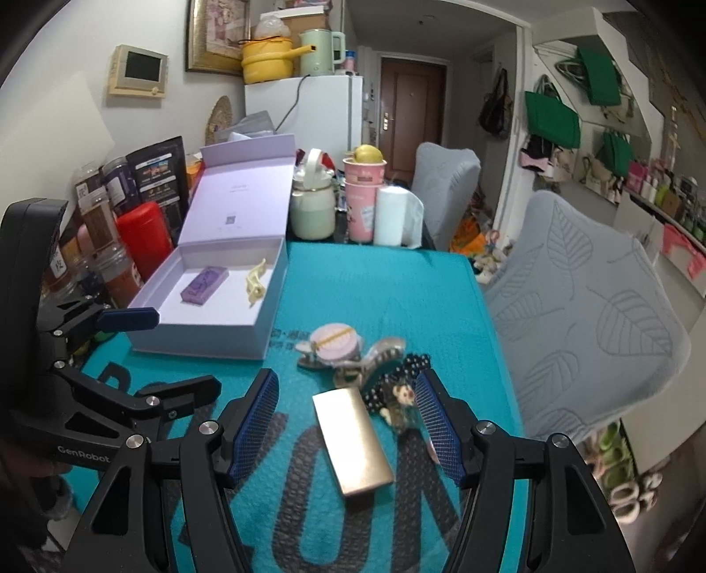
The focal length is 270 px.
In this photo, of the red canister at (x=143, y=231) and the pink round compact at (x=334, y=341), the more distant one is the red canister.
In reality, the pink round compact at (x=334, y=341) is 5.0cm wide.
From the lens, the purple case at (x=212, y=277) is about 43.0cm away.
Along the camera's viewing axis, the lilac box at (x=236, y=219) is 46.7cm out.
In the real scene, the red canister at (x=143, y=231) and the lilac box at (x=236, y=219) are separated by 18.6cm, point to point.
